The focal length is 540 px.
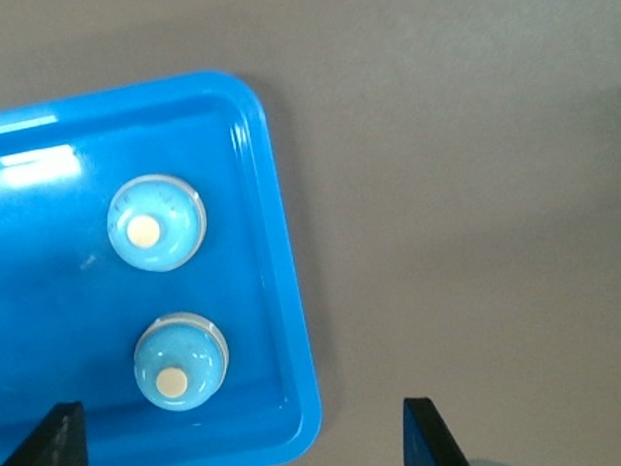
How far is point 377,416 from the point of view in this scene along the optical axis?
39.6cm

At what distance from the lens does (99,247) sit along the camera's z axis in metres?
0.366

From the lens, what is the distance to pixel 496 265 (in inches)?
14.98

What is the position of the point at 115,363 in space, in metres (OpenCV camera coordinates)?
(-0.140, 0.093, 0.381)

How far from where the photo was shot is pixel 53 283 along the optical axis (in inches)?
14.52

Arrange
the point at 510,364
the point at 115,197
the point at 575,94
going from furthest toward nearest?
the point at 510,364
the point at 575,94
the point at 115,197

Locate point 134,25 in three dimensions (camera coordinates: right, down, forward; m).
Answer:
(-0.116, -0.137, 0.344)

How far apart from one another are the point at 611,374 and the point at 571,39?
23.5 cm

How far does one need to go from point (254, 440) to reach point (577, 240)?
0.856ft

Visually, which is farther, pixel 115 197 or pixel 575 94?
pixel 575 94

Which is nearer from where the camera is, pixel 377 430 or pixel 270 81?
pixel 270 81

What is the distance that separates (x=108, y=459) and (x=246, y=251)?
0.594ft

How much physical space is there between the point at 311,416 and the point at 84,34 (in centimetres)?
29.4

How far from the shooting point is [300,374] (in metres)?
0.354

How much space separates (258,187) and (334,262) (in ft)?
0.263

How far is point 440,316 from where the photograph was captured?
385mm

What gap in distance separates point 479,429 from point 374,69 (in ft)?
0.872

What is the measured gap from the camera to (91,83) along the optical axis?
349mm

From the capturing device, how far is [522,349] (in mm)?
392

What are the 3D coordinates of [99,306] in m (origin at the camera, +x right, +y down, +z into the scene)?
(-0.148, 0.051, 0.373)

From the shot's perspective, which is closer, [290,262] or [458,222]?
[290,262]

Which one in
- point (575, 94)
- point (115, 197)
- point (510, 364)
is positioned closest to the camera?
point (115, 197)

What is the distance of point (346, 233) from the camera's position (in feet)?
1.222
